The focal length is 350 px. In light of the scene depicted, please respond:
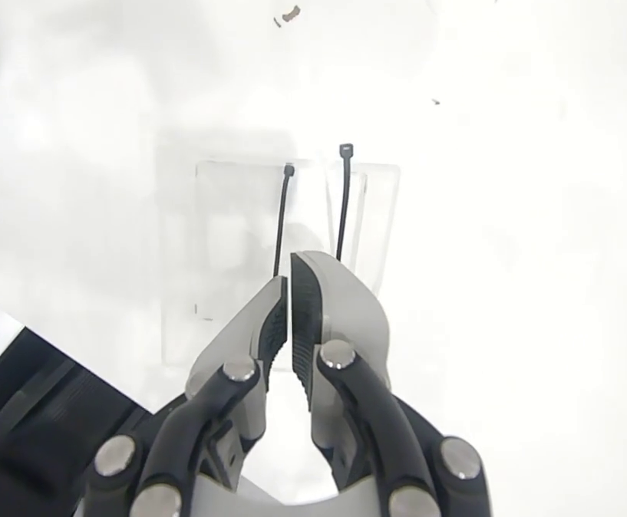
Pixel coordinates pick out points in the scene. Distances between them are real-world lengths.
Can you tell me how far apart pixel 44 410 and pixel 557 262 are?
0.67 m

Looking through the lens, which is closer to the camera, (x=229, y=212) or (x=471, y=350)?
(x=229, y=212)

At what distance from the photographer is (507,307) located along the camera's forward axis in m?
0.20

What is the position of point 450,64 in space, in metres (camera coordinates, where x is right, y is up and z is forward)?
(0.062, 0.088, 0.165)

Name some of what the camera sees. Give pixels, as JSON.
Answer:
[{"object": "clear plate", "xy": [221, 214]}]

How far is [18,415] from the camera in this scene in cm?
48.0

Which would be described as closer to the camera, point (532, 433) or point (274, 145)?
point (274, 145)

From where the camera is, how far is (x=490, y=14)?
0.531 ft

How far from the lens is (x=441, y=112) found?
170 mm

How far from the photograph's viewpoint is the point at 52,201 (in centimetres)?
16.6

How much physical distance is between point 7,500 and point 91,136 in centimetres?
56.4

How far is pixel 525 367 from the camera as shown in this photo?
0.677 feet

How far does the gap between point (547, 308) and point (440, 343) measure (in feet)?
0.20

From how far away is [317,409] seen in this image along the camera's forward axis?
8.7cm

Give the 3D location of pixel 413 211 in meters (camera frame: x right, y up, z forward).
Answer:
(0.050, 0.024, 0.180)

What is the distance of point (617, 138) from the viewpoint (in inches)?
7.02

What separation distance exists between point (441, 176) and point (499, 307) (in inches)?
3.18
